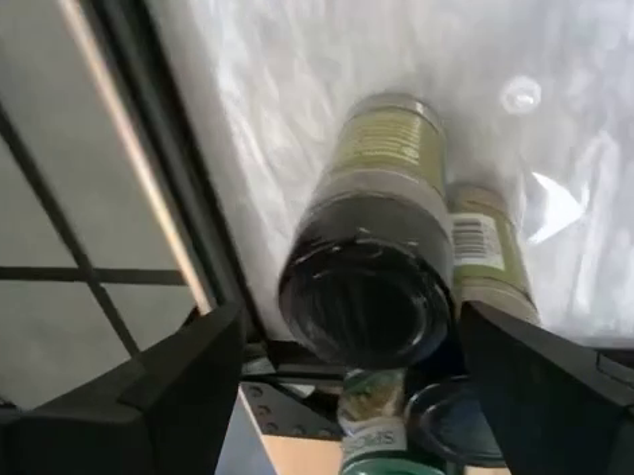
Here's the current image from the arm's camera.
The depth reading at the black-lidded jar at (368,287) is 0.100 m.
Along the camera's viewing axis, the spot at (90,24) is 0.168 m out.
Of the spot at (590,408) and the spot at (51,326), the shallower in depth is the spot at (590,408).
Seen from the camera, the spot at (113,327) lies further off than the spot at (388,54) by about 1.522 m.
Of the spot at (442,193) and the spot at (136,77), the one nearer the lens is the spot at (442,193).
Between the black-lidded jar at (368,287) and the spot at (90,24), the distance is 0.153 m.
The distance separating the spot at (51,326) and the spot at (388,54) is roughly 2.024 m.
